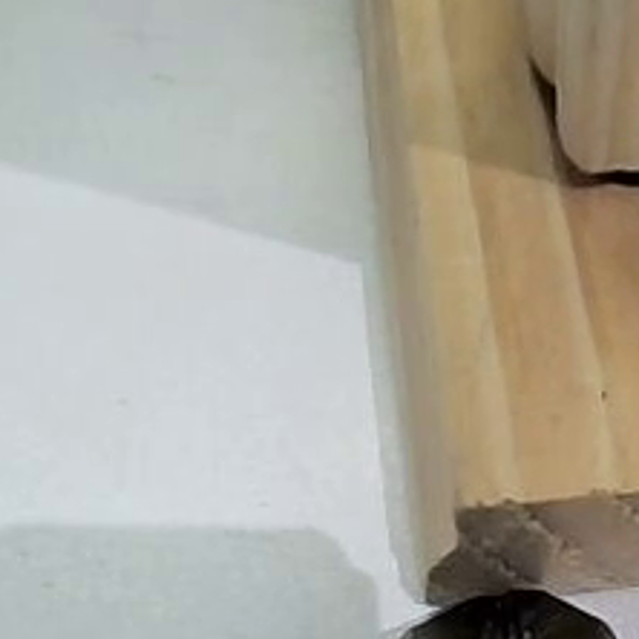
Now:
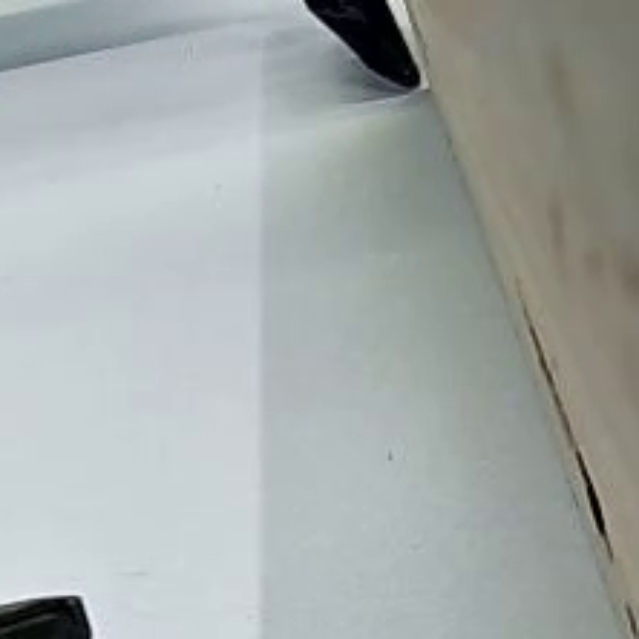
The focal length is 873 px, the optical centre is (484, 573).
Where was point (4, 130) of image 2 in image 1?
out of view
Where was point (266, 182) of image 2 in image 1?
out of view
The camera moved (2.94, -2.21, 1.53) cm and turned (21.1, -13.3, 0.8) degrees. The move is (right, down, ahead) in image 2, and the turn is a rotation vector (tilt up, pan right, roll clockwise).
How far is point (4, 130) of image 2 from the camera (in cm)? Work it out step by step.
In image 1: out of view, so can't triangulate
Depth ≈ 26.2 cm
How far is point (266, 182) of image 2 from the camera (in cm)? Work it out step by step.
In image 1: out of view, so can't triangulate
Depth ≈ 21.6 cm
